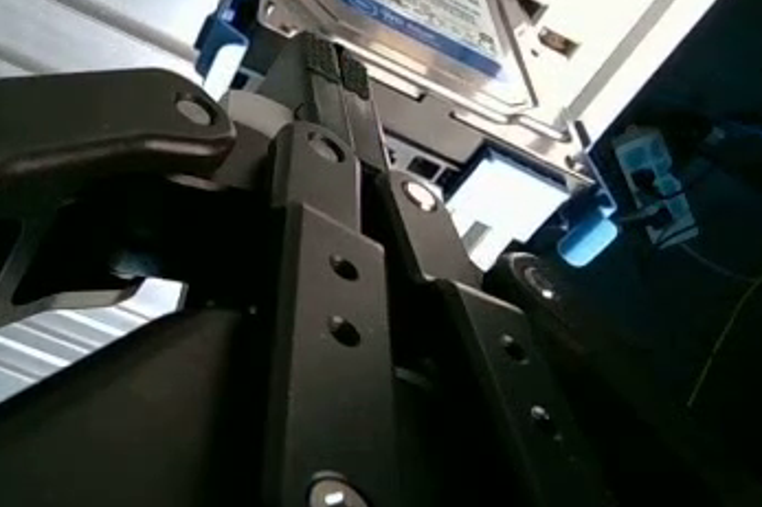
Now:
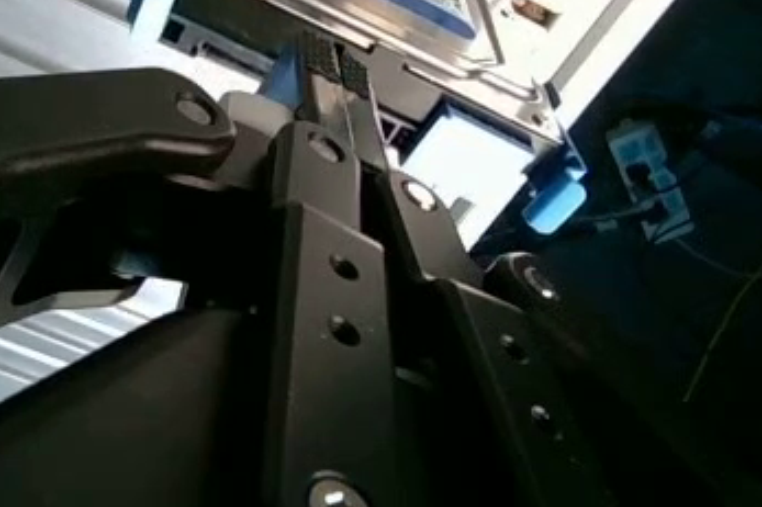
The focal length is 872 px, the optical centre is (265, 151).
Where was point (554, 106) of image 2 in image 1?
[584, 144]
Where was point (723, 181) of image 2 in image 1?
[727, 186]
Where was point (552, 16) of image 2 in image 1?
[573, 45]
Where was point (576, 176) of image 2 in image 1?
[607, 213]
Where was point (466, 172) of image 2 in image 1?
[505, 209]
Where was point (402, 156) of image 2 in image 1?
[446, 194]
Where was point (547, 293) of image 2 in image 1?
on the gripper
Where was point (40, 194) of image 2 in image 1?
on the gripper
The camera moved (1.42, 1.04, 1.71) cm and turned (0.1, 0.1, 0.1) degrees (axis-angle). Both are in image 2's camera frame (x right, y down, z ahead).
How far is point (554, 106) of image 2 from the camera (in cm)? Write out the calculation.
In image 1: (584, 144)
Lens distortion: small
Corrected for the turn = (584, 144) rotated by (-0.1, -0.1, -0.1) degrees = (582, 145)
Parallax in y = 145 - 106 = 39 px
Pixels from centre = 145 - 151 = -6 px
Depth = (focal length * move down - pixels from centre * move ahead) / parallax = (872 * 1.04 - (-6) * 1.71) / 39 = (906.88 - (-10.26)) / 39 = 917.14 / 39 = 23.5 cm
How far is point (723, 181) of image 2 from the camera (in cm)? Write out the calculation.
In image 1: (727, 186)
Lens distortion: small
Corrected for the turn = (727, 186) rotated by (-0.1, -0.1, -0.1) degrees = (725, 187)
Parallax in y = 187 - 181 = 6 px, too small to triangulate
Depth by eye: about 132.7 cm
